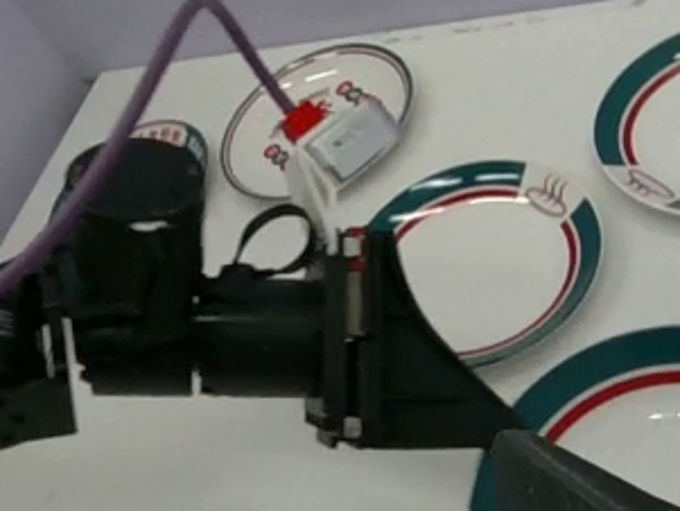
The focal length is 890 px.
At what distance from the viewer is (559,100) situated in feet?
2.524

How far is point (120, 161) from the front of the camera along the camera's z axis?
34.8 centimetres

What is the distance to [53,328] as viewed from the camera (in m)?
0.367

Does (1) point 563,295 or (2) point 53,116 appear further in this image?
(2) point 53,116

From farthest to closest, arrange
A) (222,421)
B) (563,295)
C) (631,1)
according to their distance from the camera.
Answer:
(631,1)
(222,421)
(563,295)

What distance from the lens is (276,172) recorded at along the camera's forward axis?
0.854 metres

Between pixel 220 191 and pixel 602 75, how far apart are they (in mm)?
358

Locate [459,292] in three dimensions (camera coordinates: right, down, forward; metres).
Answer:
(0.088, 0.029, 0.682)

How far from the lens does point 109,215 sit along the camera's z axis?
32.8 cm

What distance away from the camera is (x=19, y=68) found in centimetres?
106.4

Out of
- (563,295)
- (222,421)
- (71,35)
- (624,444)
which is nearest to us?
(624,444)

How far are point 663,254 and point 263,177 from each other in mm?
375

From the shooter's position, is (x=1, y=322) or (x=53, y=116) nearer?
(x=1, y=322)

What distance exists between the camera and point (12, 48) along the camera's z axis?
41.51 inches

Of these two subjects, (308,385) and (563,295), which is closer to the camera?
(308,385)

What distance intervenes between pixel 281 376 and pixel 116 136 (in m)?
0.124

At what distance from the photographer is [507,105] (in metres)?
0.789

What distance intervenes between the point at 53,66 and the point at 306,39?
0.355m

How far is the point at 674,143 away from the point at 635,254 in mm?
101

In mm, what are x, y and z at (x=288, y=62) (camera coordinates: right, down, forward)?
(-58, -205, 965)

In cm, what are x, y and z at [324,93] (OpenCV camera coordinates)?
(-1.8, -15.9, 89.8)

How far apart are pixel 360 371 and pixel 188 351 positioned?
74 mm

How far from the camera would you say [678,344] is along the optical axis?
420 mm
